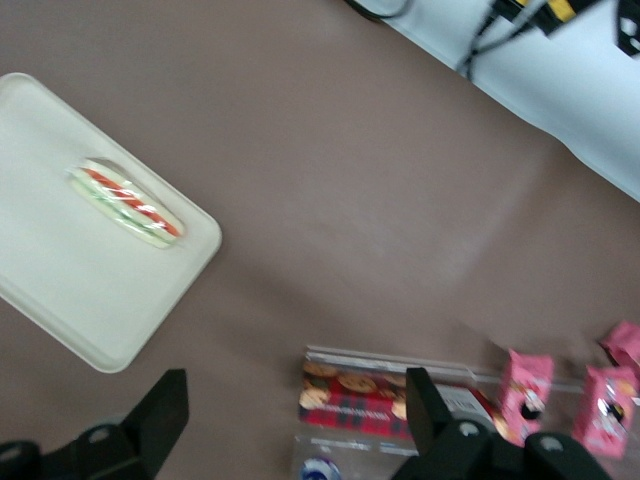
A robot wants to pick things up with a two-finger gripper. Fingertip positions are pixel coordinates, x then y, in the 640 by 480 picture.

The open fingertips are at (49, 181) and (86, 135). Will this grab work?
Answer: No

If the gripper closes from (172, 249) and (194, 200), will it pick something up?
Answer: No

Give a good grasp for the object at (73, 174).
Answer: [[109, 222], [145, 179]]

